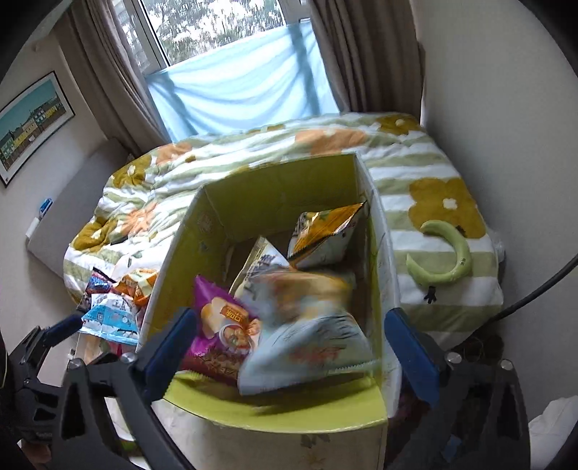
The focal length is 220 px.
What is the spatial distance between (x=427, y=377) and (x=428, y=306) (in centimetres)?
44.3

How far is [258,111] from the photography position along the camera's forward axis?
50.33 inches

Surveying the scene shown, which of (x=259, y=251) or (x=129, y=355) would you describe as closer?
(x=129, y=355)

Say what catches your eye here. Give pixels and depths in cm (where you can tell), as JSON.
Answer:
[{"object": "window", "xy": [216, 25]}, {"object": "bed", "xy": [415, 169], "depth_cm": 63.2}, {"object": "green crescent cushion", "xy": [448, 253], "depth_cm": 44.6}]

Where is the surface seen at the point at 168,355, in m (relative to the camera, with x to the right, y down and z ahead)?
(-0.052, 0.048, 0.077)

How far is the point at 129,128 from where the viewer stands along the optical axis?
1.095m

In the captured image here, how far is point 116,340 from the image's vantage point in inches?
9.00

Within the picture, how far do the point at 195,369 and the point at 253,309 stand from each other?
0.097m

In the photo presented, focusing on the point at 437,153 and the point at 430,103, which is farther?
the point at 430,103

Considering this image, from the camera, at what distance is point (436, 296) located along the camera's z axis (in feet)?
1.333

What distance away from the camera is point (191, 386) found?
0.581 ft

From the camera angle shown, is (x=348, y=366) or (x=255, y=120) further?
(x=255, y=120)

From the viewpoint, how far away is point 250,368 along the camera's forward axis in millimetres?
180

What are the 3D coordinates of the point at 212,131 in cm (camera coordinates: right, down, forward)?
(-55.4, -82.4, 139.4)

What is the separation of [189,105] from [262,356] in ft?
5.417

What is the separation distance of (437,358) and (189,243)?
0.954 ft

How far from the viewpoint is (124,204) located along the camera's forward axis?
3.163ft

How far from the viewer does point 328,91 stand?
1.141 meters
